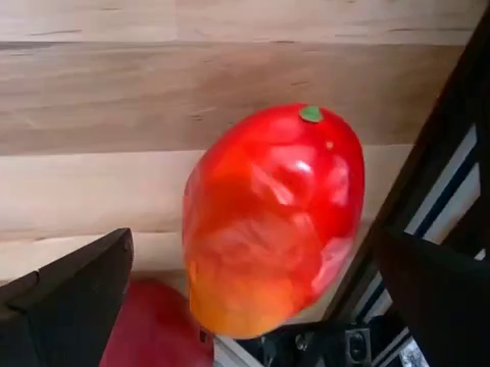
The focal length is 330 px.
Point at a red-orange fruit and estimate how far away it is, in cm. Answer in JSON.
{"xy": [272, 213], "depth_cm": 10.0}
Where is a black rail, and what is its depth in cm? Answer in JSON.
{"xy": [461, 188], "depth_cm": 14.5}
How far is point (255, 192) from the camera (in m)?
0.100
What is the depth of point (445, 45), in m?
0.115
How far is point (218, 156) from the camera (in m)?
0.106
